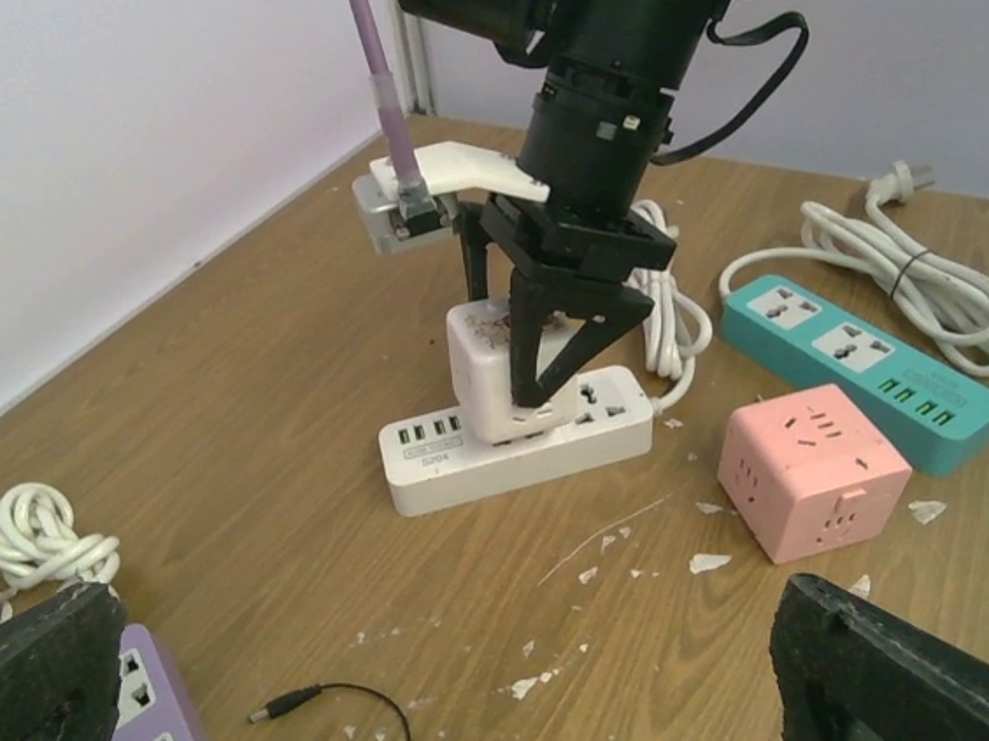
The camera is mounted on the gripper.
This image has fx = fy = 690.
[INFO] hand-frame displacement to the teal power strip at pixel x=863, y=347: Right: 25.0 centimeters, down: 8.7 centimeters and forward: 30.1 centimeters
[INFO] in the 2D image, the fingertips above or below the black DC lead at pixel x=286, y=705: Above
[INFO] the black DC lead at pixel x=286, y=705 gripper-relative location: Left: 7.4 centimeters, down: 21.2 centimeters and forward: 15.7 centimeters
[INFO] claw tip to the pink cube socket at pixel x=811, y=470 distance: 27.9 centimeters
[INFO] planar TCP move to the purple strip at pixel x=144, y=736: Left: 13.1 centimeters and down: 20.2 centimeters
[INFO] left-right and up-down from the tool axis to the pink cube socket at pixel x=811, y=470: Right: 17.1 centimeters and down: 10.4 centimeters
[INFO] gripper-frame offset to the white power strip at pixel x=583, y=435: Right: 8.0 centimeters, down: 12.5 centimeters and forward: 26.4 centimeters
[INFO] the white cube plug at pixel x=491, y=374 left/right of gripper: Right
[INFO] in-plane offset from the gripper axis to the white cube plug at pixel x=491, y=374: Right: 2.5 centimeters and down: 7.3 centimeters
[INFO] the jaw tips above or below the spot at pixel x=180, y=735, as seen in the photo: Above
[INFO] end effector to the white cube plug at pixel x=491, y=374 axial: 23.5 centimeters
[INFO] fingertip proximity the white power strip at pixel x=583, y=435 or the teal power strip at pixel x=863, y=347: The white power strip
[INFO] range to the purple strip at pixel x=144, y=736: 30.1 centimeters
